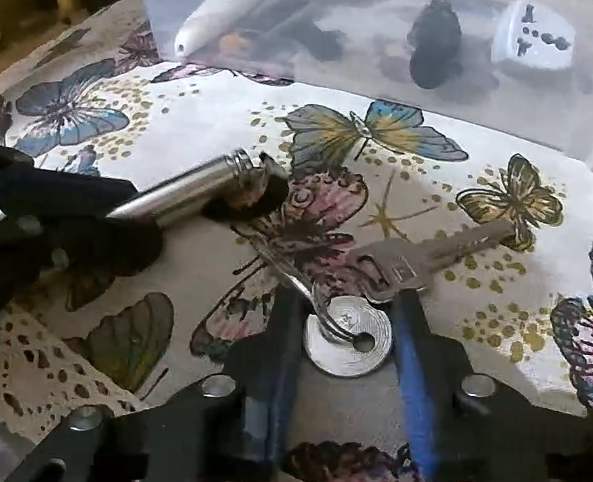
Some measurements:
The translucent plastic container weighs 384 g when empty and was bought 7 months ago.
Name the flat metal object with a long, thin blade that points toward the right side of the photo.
It is a key.

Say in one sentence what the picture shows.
The picture shows a gripper reaching around a key ring with a round metal tag and a key on a butterfly-patterned cloth.

Compute the depth of the point at [208, 335] in camera coordinates. Answer in a sentence.
The point at [208, 335] sits about 127 mm away.

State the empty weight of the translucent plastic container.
The translucent plastic container weighs 384 g when empty.

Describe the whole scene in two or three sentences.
A robot gripper with black and blue fingers is positioned around a round metal disc with a hole, which is attached by a ring to a key, on a cloth printed with colourful butterflies. A shiny metal cylinder with a dark end lies to the left, near a strip of lace. At the back is a translucent plastic container with a white object with dark holes and a few other items showing.

Camera-to-point at [356, 404] range? Answer in a sentence.
It's 108 mm away.

Along the viewing direction, how far away is the white plug adapter seen at [532, 42]? Tell me briefly.
Roughly 136 mm.

